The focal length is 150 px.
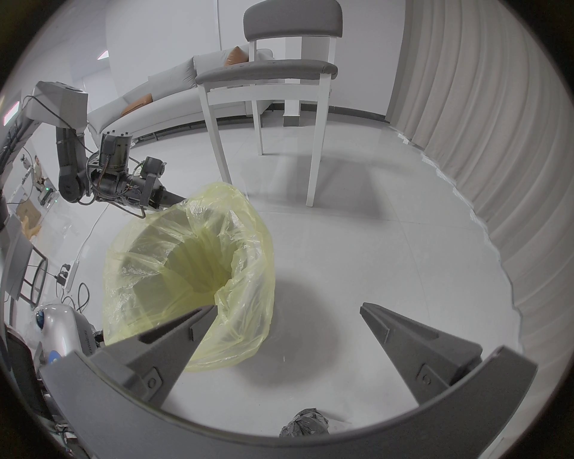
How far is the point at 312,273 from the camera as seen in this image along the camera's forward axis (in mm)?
416

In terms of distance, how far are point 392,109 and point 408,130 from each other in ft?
1.786

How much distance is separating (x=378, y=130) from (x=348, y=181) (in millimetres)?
1245

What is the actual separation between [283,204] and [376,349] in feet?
1.763

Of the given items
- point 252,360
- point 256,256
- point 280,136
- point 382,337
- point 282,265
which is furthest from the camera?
point 280,136

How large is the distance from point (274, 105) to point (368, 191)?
5.704 ft

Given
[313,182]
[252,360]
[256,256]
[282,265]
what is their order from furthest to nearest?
[313,182] > [282,265] > [252,360] > [256,256]

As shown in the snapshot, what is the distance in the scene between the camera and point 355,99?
1.455 meters

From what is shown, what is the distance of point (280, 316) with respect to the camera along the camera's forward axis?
1.141 feet

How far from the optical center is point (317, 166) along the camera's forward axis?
44.8 centimetres

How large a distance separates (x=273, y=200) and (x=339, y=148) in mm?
661

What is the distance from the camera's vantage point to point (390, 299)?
1.170ft

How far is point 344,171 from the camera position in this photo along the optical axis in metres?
0.737

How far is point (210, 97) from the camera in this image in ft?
1.067

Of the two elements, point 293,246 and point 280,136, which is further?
point 280,136

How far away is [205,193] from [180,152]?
1147 mm

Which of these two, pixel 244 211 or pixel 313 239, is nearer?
pixel 244 211

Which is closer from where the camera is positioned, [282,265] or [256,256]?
[256,256]

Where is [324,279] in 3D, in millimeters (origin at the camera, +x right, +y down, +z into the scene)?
(104, 137, 405)

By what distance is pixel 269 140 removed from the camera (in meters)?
0.985

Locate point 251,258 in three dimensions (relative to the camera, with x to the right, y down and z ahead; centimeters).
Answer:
(-3.6, 3.0, 15.6)

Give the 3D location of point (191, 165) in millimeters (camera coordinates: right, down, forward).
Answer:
(-574, -389, 811)

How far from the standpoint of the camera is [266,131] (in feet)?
3.616
